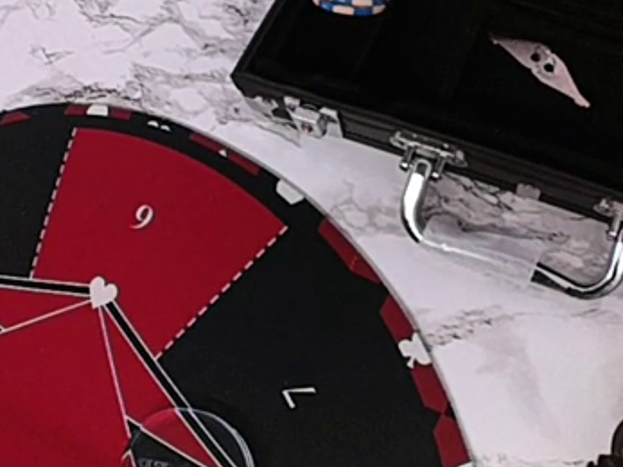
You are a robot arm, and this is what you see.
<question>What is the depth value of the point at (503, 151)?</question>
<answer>0.251 m</answer>
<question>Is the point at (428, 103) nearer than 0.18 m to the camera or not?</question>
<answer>no</answer>
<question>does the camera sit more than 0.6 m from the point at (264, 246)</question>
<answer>no</answer>
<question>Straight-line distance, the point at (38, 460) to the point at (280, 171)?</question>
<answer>0.190 m</answer>
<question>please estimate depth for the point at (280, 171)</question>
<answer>0.305 m</answer>
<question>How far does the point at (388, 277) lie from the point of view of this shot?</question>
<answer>0.278 m</answer>
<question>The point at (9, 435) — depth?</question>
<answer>0.281 m</answer>
